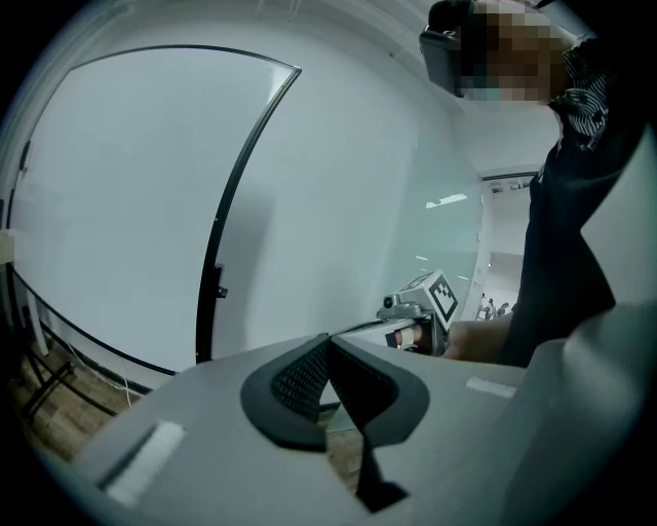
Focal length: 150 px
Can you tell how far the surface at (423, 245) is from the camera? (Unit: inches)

35.4in

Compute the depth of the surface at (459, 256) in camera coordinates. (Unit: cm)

102.0cm

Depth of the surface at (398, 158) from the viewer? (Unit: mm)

817mm

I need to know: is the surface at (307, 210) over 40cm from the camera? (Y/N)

Y

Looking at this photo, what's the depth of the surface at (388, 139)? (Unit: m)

0.785m

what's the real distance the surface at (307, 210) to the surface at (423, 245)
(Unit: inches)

29.5in

